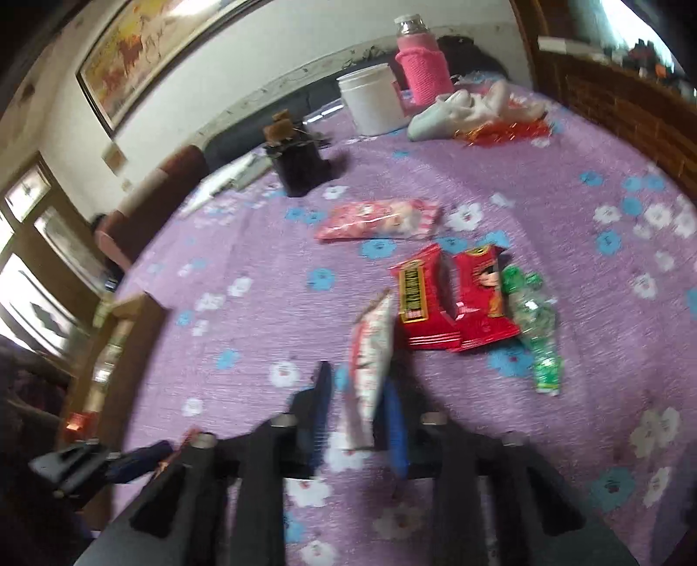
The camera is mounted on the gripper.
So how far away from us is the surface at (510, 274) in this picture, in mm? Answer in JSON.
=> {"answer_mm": 118}
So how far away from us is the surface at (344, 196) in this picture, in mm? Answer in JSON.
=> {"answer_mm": 244}
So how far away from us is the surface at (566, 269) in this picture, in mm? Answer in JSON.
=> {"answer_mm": 118}
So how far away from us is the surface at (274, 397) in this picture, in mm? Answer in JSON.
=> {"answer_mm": 143}
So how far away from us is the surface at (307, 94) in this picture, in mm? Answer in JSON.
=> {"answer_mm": 1088}
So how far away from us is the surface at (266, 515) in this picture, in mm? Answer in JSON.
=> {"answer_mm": 42}
